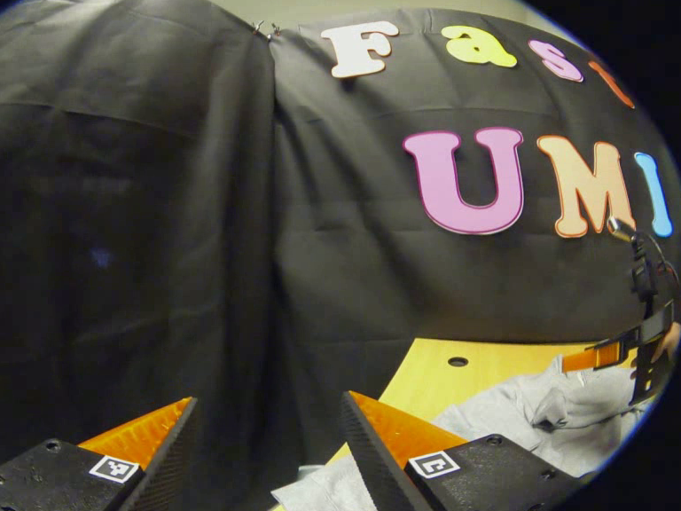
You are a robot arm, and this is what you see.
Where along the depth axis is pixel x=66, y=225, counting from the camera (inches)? 9 inches
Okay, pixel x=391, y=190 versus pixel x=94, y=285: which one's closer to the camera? pixel x=94, y=285
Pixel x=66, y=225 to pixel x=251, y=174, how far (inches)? 17 inches
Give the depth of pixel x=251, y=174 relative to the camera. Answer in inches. 24 inches
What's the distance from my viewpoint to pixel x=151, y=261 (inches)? 14 inches
